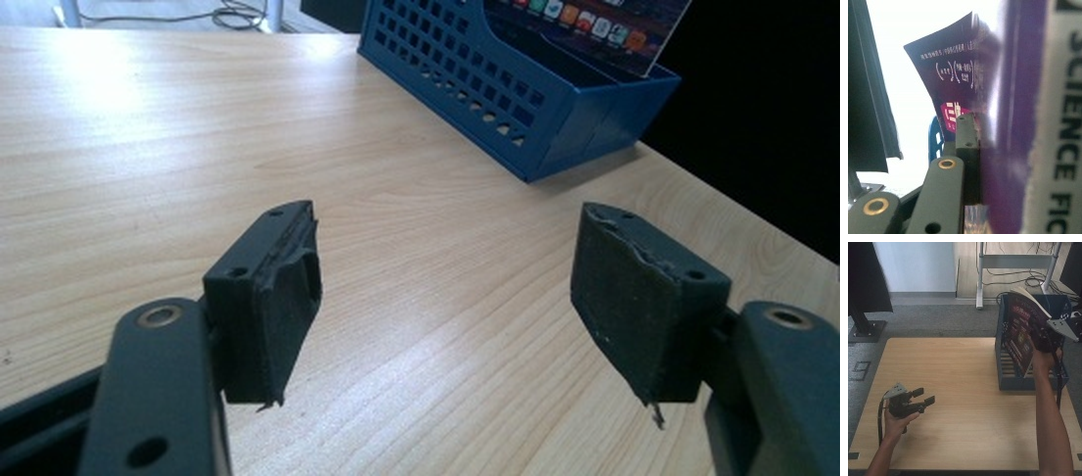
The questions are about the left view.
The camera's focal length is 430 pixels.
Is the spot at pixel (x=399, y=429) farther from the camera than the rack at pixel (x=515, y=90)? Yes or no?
no
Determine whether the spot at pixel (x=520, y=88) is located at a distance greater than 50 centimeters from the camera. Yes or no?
no
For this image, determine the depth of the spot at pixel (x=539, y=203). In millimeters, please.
357 millimeters
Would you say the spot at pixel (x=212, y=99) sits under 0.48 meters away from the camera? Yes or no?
yes
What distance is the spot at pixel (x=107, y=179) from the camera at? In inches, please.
9.3 inches
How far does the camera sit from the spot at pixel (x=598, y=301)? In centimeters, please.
9.4 centimeters
